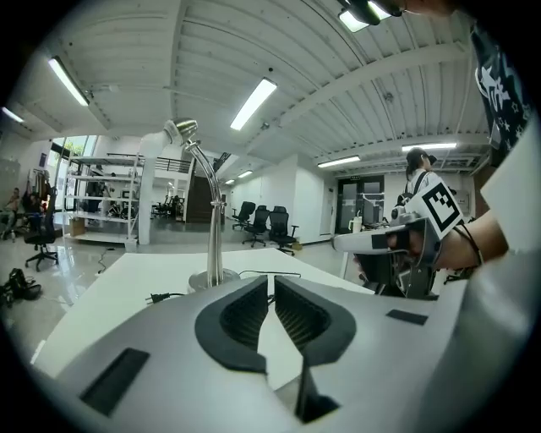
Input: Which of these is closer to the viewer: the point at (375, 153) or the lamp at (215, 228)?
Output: The lamp at (215, 228).
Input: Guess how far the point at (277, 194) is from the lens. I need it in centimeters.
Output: 413.2 centimeters.
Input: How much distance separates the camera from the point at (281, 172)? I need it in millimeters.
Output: 4057 millimeters.
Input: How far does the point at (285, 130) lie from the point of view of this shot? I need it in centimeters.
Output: 254.2 centimeters.
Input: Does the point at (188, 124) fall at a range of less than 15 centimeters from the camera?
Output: No.
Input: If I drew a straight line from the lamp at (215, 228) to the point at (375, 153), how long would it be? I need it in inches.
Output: 168.7 inches.
